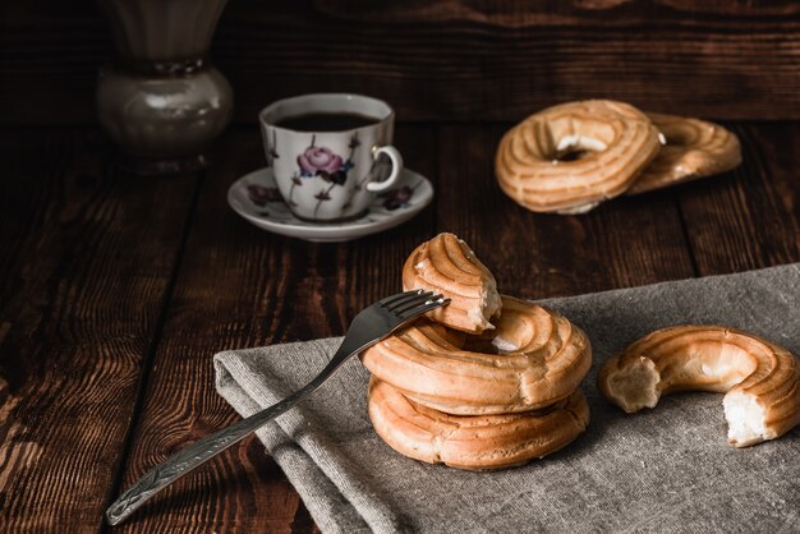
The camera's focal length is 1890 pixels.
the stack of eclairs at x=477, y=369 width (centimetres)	8.5
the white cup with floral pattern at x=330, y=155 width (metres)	0.079
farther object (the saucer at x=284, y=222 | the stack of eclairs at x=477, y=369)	saucer
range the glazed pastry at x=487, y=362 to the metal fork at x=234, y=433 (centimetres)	11.1
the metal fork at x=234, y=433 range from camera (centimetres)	80.0
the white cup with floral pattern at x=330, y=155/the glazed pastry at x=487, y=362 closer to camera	glazed pastry
